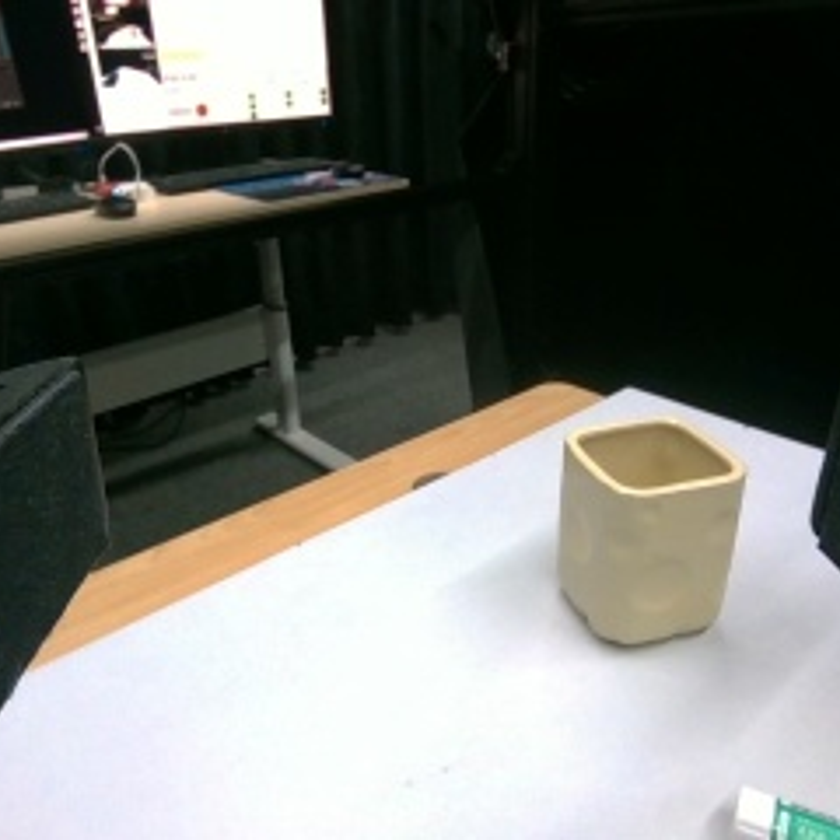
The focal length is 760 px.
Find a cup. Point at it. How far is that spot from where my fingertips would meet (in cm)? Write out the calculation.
Where the fingertips would meet: at (473, 434), depth ≈ 11.2 cm
Cup: at (638, 579), depth ≈ 41.4 cm
Ahead = object depth − fingertip depth = 41.4 − 11.2 = 30.2 cm
Right of the fingertips ≈ 11.7 cm
Down from the fingertips ≈ 8.4 cm
Distance = √(ahead² + right² + down²) = √(30.2² + 11.7² + 8.4²) = 33.5 cm
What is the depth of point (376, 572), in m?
0.52
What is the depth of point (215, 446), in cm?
218.1
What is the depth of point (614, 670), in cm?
42.8
